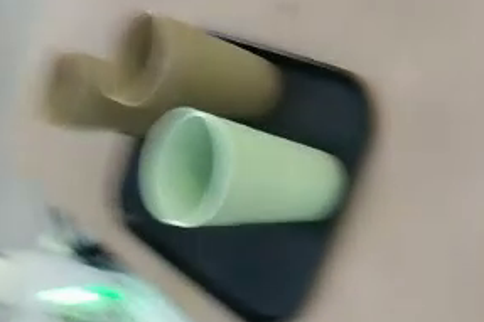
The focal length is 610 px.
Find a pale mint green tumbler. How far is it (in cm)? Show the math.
Location: (265, 172)
Opposite edges: (225, 224), (256, 130)
Size in pixels = √((256 - 225)² + (224 - 130)²) = 99 px
Actual size ≈ 7.6 cm
Depth = focal length × actual size / size in pixels = 610 × 7.6 / 99 = 46.8 cm
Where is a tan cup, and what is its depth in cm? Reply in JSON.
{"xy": [176, 66], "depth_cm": 49.2}
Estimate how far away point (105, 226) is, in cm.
79.2
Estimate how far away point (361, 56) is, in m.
0.55
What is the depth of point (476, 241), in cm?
46.9
